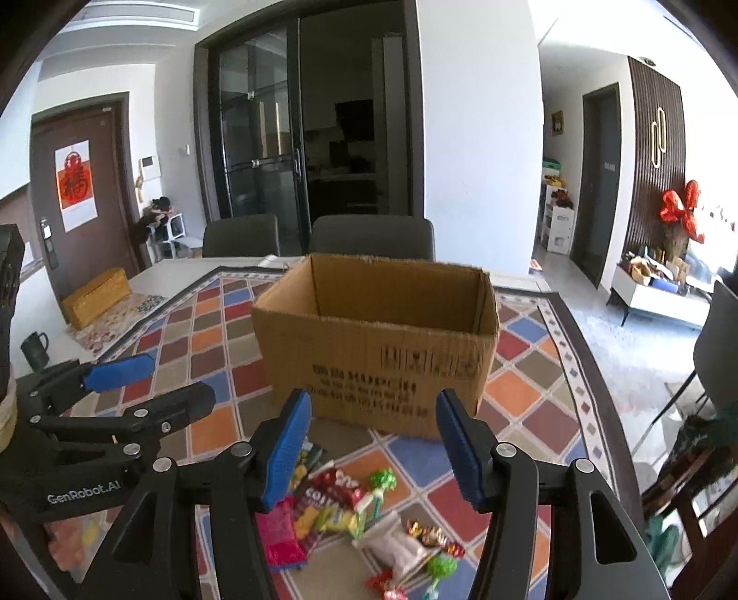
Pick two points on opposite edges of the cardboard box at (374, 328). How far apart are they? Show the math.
Actual span ~ 19.9 cm
Edges: (361, 424), (384, 258)
Span in pixels = sqrt((384 - 361)**2 + (424 - 258)**2) = 168 px
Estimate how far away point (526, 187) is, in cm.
115.4
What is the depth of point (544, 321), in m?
0.483
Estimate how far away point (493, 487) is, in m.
0.063
